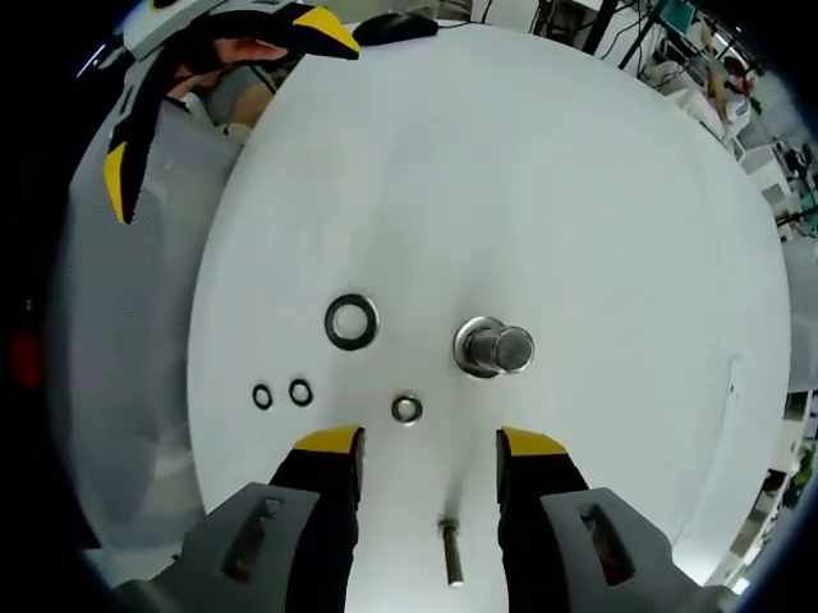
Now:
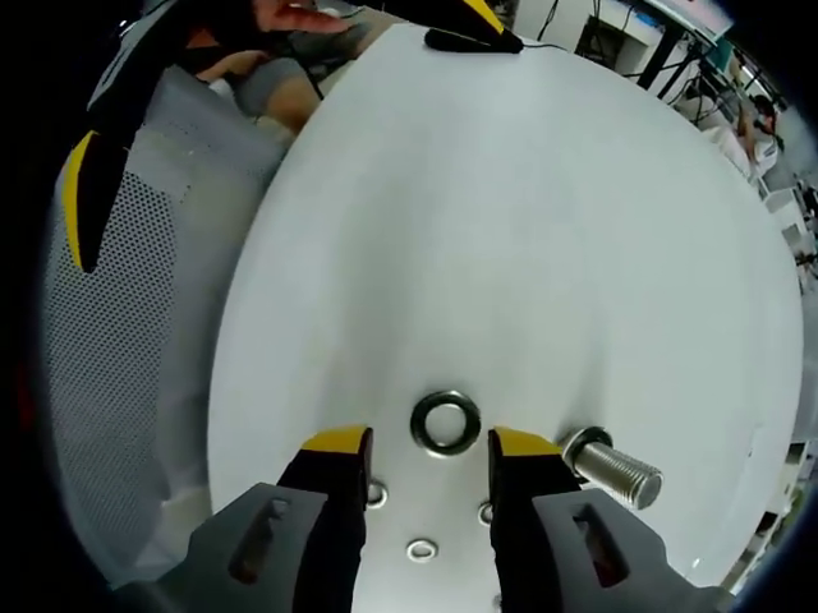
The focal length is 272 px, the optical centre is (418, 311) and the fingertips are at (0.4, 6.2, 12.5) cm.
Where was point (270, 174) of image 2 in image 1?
[232, 165]
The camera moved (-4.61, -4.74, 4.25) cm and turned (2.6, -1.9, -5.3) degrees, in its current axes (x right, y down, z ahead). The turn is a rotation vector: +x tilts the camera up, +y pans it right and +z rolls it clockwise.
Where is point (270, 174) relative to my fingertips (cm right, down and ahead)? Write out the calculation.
In image 1: (232, 165)
Lens distortion: too large to triangulate
Depth ≈ 16.3 cm
Right of the camera ≈ -11.1 cm
Down from the camera ≈ -10.3 cm
Offset = (right, down, depth) − fingertips = (-11.1, -10.3, 16.3) − (0.4, 6.2, 12.5) = (-11.5, -16.5, 3.8) cm
Would closing now pinch that exact spot? no
